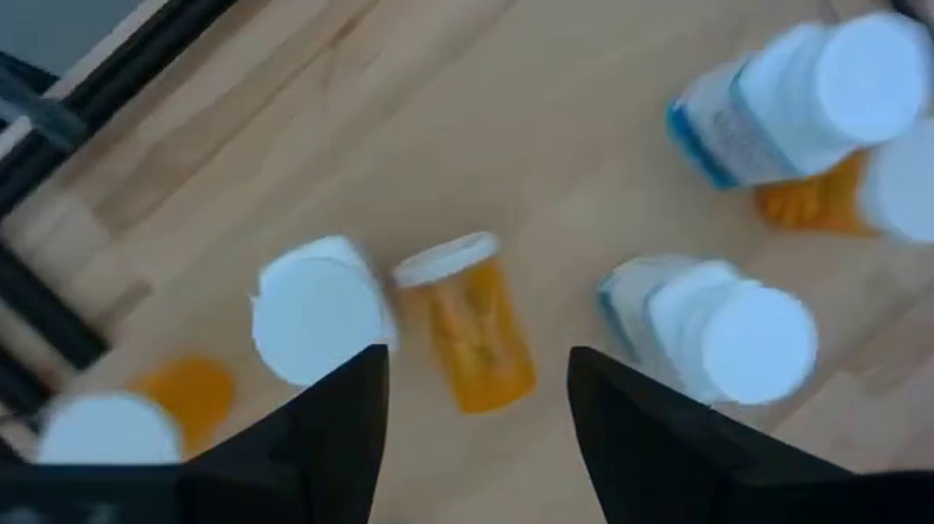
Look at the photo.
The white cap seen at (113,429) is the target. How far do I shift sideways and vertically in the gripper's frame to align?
left by 4.7 in, down by 1.8 in
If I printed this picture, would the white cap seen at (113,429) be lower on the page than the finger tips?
yep
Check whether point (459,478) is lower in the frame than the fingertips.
yep
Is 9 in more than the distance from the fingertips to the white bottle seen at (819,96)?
yep
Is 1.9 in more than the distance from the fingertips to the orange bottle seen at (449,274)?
nope
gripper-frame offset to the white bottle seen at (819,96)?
right by 4.2 in, up by 2.3 in, forward by 2.8 in
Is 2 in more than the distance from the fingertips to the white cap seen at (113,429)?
nope
